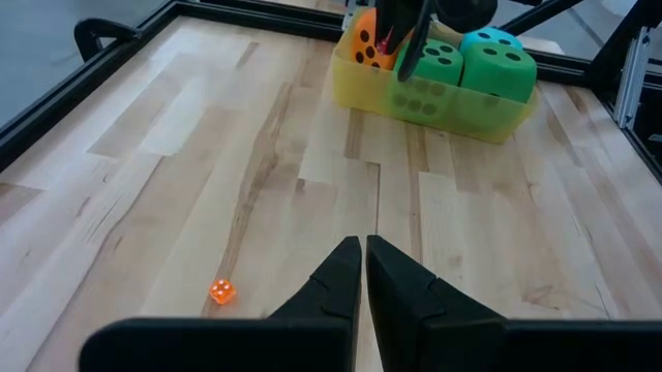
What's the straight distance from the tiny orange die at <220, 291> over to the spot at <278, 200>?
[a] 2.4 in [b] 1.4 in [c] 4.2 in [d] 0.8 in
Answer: c
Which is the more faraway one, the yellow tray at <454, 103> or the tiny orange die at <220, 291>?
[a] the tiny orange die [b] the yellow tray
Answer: b
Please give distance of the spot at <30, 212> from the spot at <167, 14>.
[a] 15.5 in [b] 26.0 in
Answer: a
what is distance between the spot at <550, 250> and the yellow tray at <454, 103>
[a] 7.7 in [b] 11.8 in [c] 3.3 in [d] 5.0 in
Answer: a
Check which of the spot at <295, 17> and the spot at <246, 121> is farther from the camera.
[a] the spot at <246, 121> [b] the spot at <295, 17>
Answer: b
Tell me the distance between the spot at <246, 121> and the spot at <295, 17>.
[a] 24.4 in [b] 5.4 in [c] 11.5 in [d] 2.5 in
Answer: c
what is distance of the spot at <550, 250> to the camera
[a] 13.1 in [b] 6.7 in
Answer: a
